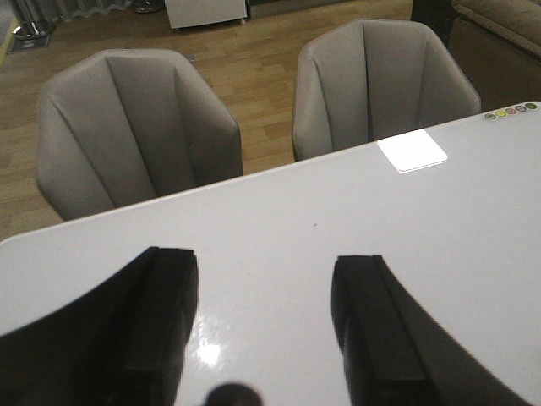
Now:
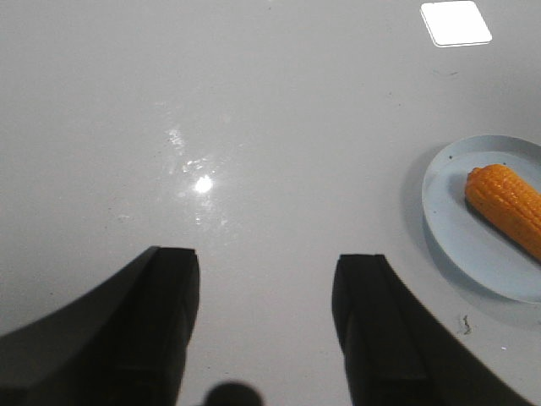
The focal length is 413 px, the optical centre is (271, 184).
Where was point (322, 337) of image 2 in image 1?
out of view
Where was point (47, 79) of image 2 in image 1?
hidden
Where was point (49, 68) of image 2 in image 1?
hidden
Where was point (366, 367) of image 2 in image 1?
on the gripper
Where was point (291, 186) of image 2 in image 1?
out of view
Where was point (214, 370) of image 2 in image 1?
out of view
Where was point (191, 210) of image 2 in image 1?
out of view
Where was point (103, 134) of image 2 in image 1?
out of view
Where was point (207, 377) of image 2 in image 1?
out of view
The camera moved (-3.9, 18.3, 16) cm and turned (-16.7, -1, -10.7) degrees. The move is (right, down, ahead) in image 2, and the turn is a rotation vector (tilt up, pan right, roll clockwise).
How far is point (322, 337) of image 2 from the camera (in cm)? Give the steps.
In image 1: out of view, so can't triangulate
Depth by eye ≈ 36.9 cm
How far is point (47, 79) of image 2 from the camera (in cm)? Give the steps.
In image 1: hidden, so can't triangulate
Depth by eye ≈ 51.2 cm
